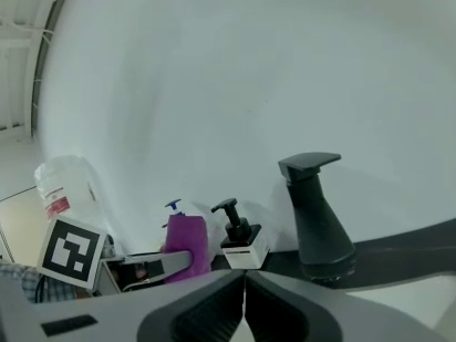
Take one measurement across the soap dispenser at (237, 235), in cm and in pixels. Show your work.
Physical size ≈ 8.3 cm
Edge pixels: (221, 242), (260, 227)
Size in pixels = √((260 − 221)² + (242 − 227)²) = 42 px
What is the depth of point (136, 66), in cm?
34.4
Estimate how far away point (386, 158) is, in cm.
20.7
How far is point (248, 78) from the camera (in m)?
0.26
